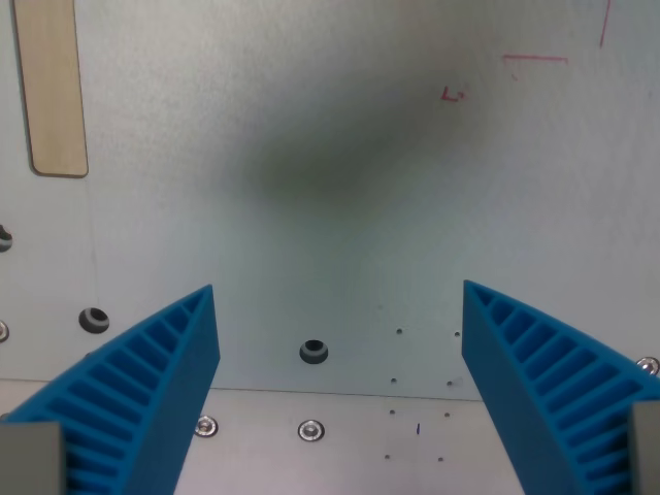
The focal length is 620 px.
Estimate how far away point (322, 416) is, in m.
0.331
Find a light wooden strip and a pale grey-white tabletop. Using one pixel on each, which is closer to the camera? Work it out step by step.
Light wooden strip: pixel (50, 88), depth ≈ 25.8 cm
Pale grey-white tabletop: pixel (339, 236), depth ≈ 28.9 cm
Depths: 25.8 < 28.9
Answer: light wooden strip
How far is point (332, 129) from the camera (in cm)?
26.7
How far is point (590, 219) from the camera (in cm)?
28.6
